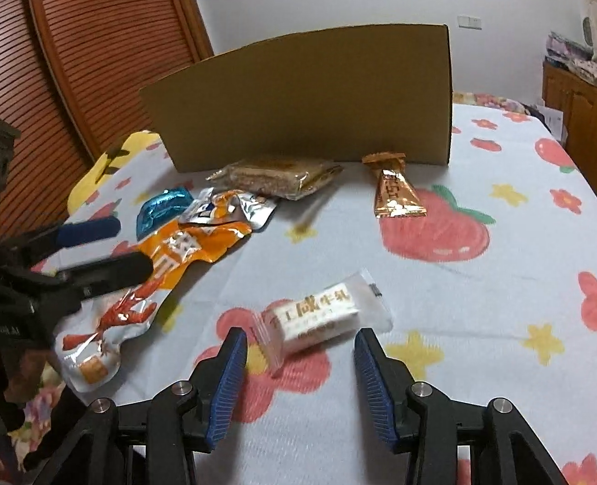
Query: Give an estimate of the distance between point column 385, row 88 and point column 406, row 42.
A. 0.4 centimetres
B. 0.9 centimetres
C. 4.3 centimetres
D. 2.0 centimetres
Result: C
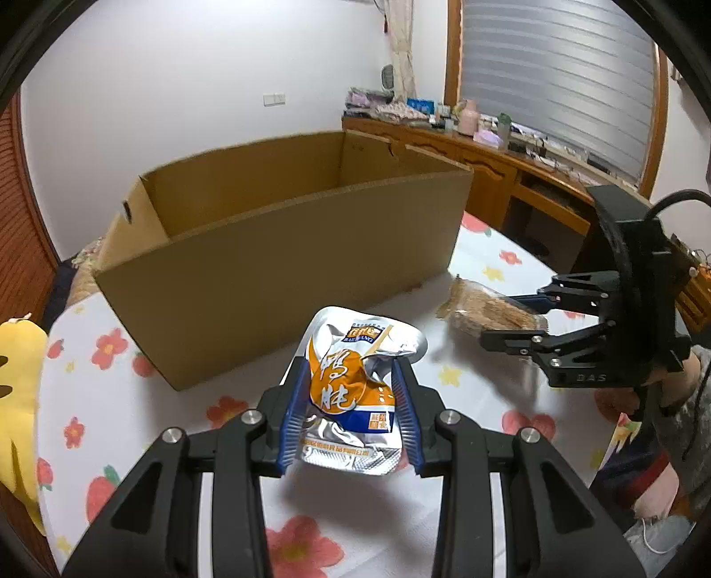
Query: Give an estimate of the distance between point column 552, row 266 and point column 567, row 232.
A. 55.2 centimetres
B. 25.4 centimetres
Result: B
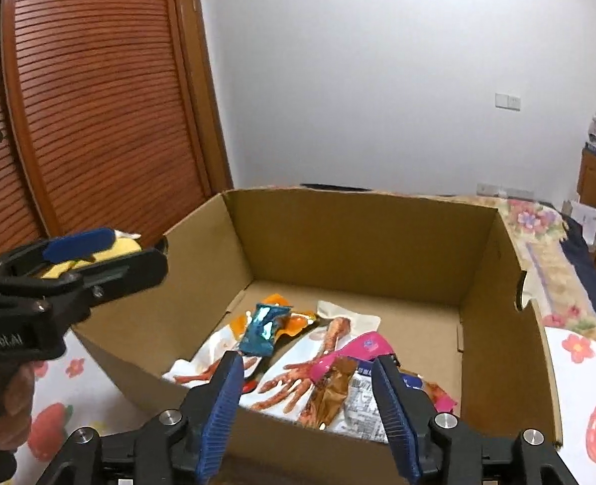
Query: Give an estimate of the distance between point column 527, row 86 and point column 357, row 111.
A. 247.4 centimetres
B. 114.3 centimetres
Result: B
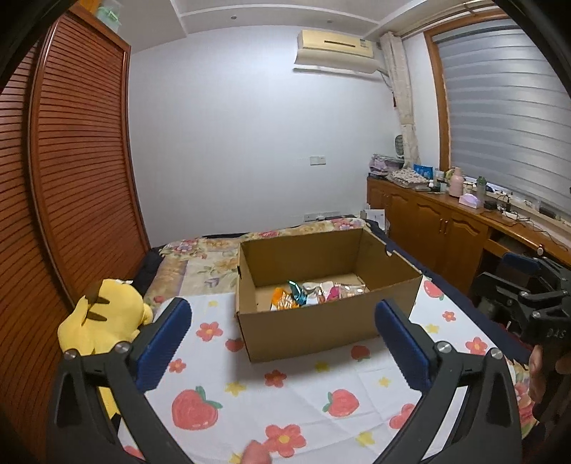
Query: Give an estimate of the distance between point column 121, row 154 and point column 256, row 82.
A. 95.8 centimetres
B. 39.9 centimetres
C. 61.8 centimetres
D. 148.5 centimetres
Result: D
